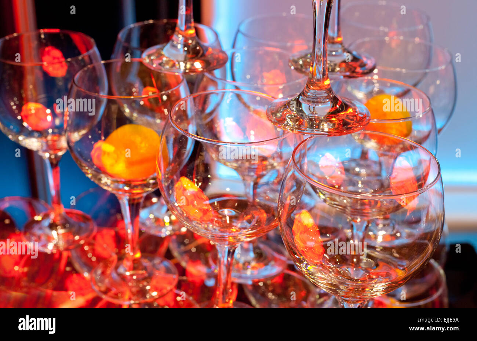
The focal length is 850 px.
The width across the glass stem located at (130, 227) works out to 10 mm.
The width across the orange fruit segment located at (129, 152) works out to 46 mm.
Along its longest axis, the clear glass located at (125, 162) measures 174 mm.
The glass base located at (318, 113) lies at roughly 521 mm from the camera.
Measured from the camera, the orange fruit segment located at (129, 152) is 587 mm away.
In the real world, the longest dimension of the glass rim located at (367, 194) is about 83 mm.
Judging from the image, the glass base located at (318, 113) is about 63 mm long.
